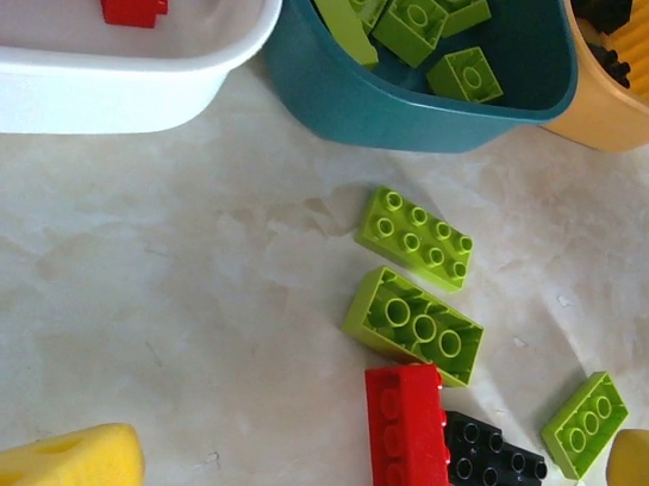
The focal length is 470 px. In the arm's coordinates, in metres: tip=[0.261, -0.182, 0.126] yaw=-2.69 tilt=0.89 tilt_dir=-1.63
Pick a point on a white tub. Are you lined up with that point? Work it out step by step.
White tub: at (75, 74)
Going straight down, the gripper lands at: (228, 433)
Offset right in the image ≈ -0.068 m
Offset up in the image ≈ 0.096 m
Image right, in the arm's axes = (cos(yaw), sin(yaw)) = (cos(-2.69), sin(-2.69)) = (-0.900, -0.436)
Image up, in the arm's axes = (-sin(yaw), cos(yaw)) = (0.436, -0.900)
Move = offset right × image right + offset up × image up = -0.068 × (-0.900, -0.436) + 0.096 × (0.436, -0.900) = (0.103, -0.057) m
Target = tip + move = (0.261, -0.182) + (0.103, -0.057) = (0.364, -0.239) m
Distance to move = √(0.103² + (-0.057)²) = 0.118 m
Lined up (within 0.02 m)? 0.118 ≥ 0.02, so no
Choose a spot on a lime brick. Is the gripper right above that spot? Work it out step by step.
Lime brick: at (404, 234)
Going straight down, the gripper lands at: (228, 433)
Offset right in the image ≈ 0.074 m
Offset up in the image ≈ 0.095 m
Image right, in the arm's axes = (cos(yaw), sin(yaw)) = (cos(-2.69), sin(-2.69)) = (-0.900, -0.436)
Image up, in the arm's axes = (-sin(yaw), cos(yaw)) = (0.436, -0.900)
Move = offset right × image right + offset up × image up = 0.074 × (-0.900, -0.436) + 0.095 × (0.436, -0.900) = (-0.025, -0.118) m
Target = tip + move = (0.261, -0.182) + (-0.025, -0.118) = (0.236, -0.300) m
Distance to move = √((-0.025)² + (-0.118)²) = 0.121 m
Lined up (within 0.02 m)? 0.121 ≥ 0.02, so no
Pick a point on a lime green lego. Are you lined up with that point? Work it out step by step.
Lime green lego: at (395, 318)
Going straight down, the gripper lands at: (228, 433)
Offset right in the image ≈ 0.067 m
Offset up in the image ≈ 0.051 m
Image right, in the arm's axes = (cos(yaw), sin(yaw)) = (cos(-2.69), sin(-2.69)) = (-0.900, -0.436)
Image up, in the arm's axes = (-sin(yaw), cos(yaw)) = (0.436, -0.900)
Move = offset right × image right + offset up × image up = 0.067 × (-0.900, -0.436) + 0.051 × (0.436, -0.900) = (-0.038, -0.075) m
Target = tip + move = (0.261, -0.182) + (-0.038, -0.075) = (0.223, -0.257) m
Distance to move = √((-0.038)² + (-0.075)²) = 0.084 m
Lined up (within 0.02 m)? 0.084 ≥ 0.02, so no
